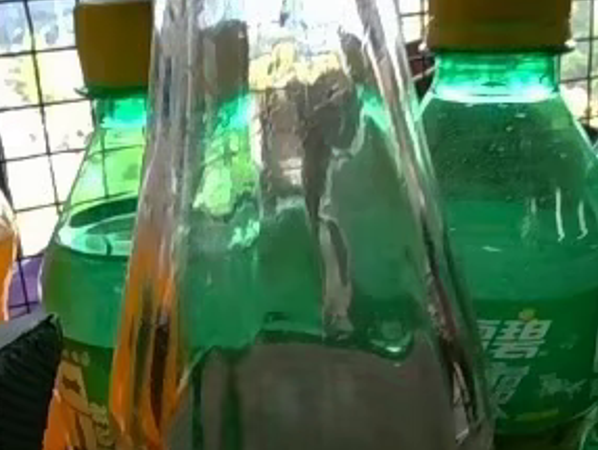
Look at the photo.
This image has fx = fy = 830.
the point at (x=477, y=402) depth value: 11 cm
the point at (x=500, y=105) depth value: 18 cm
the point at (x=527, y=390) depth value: 18 cm
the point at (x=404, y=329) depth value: 11 cm
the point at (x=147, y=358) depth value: 11 cm
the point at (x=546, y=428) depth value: 19 cm
